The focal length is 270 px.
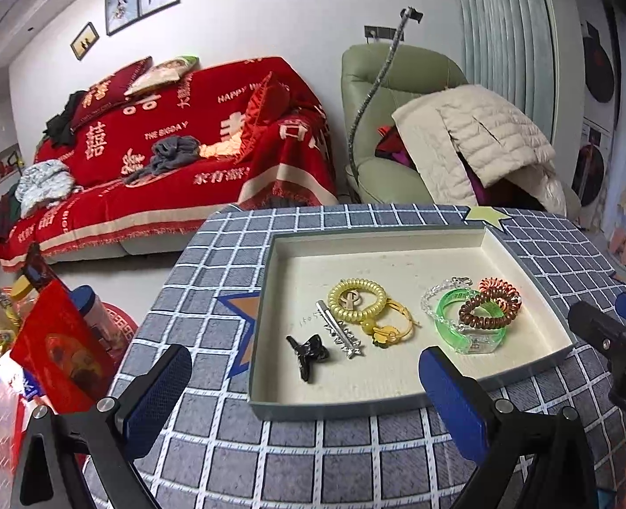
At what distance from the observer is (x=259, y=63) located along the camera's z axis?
1248 mm

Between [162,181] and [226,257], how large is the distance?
891mm

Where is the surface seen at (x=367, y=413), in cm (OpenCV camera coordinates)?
(3.9, 11.2, 16.6)

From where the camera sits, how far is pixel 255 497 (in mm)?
122

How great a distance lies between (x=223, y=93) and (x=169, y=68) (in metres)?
0.428

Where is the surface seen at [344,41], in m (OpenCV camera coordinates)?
(0.208, -1.316, 1.294)

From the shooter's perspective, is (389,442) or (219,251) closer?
(389,442)

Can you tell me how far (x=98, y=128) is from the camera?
1.301 meters

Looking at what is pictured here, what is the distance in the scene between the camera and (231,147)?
4.075ft

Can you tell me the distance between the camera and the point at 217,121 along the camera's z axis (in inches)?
52.26

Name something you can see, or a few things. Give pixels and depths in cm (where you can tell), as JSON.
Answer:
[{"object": "green armchair", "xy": [389, 121]}, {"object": "silver hair clip", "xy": [340, 331], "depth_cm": 22.7}, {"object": "yellow charm ring", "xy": [391, 331]}, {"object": "clear chain", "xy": [435, 296]}, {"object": "brown coil band", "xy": [488, 311]}, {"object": "shallow cream tray", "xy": [389, 249], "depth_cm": 33.5}]

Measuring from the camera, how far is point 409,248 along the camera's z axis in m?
0.335

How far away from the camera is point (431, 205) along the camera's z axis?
0.437m

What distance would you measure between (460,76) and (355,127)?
2.989ft

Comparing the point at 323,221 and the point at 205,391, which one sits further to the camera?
the point at 323,221

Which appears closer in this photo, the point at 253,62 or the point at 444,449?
the point at 444,449

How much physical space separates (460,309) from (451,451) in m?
0.130

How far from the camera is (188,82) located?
125.0cm
